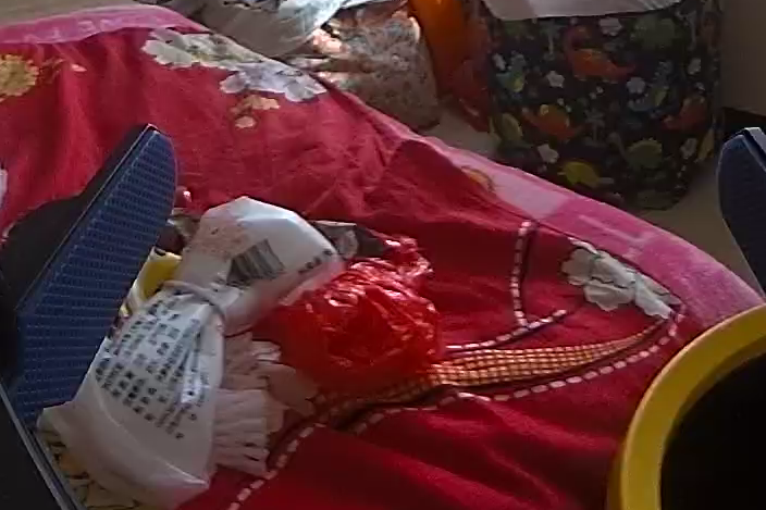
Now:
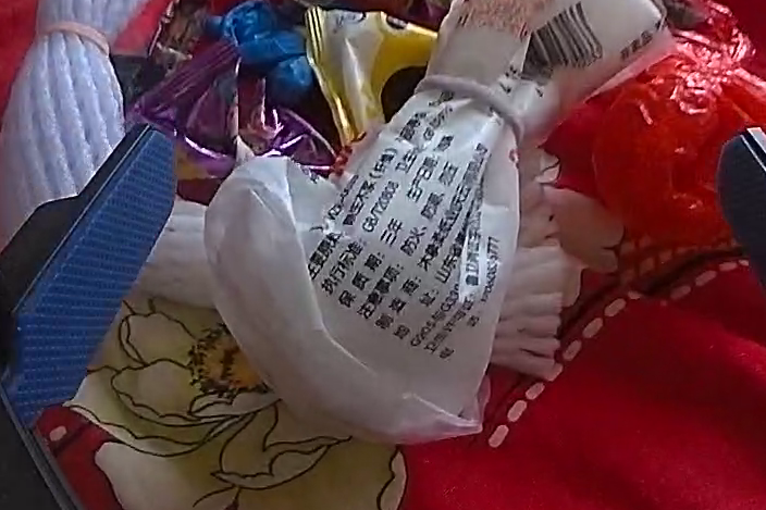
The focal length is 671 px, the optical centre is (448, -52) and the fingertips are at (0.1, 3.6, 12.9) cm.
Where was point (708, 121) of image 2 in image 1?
[349, 311]
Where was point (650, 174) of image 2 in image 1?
[315, 345]
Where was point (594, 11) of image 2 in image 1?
[278, 244]
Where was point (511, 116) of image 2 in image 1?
[218, 306]
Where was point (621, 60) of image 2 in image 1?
[300, 275]
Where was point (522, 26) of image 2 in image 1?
[224, 253]
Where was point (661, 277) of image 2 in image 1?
[345, 418]
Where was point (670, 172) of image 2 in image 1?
[327, 343]
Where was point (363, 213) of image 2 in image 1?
[124, 349]
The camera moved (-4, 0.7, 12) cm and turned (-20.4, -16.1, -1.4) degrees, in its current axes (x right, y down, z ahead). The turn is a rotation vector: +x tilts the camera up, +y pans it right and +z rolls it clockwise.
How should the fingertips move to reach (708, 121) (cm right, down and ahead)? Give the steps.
Same point in image 1: (349, 311)
Lens distortion: too large to triangulate
Depth by eye ≈ 17.5 cm
Right of the camera ≈ 7.4 cm
Down from the camera ≈ 4.9 cm
From the fingertips = (right, down, depth) - fingertips = (7.4, 4.9, 17.5) - (0.1, 3.6, 12.9) = (7.3, 1.3, 4.6) cm
Between the fingers? no
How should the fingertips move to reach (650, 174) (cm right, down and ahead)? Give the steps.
Same point in image 1: (315, 345)
Lens distortion: too large to triangulate
Depth by eye ≈ 17.3 cm
Right of the camera ≈ 5.6 cm
Down from the camera ≈ 6.3 cm
From the fingertips = (right, down, depth) - fingertips = (5.6, 6.3, 17.3) - (0.1, 3.6, 12.9) = (5.5, 2.7, 4.4) cm
Between the fingers? no
